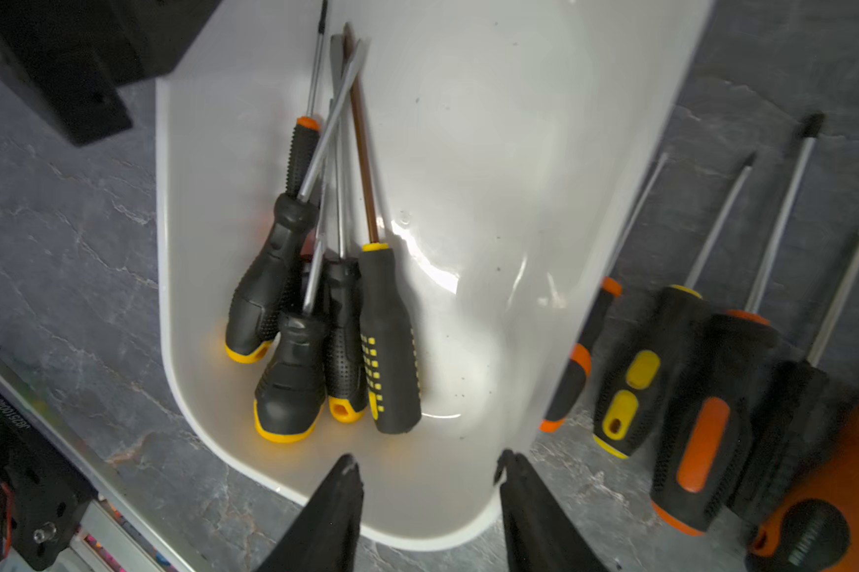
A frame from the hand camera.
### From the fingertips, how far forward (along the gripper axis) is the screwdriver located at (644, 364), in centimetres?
6.6

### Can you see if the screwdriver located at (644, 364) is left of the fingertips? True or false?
False

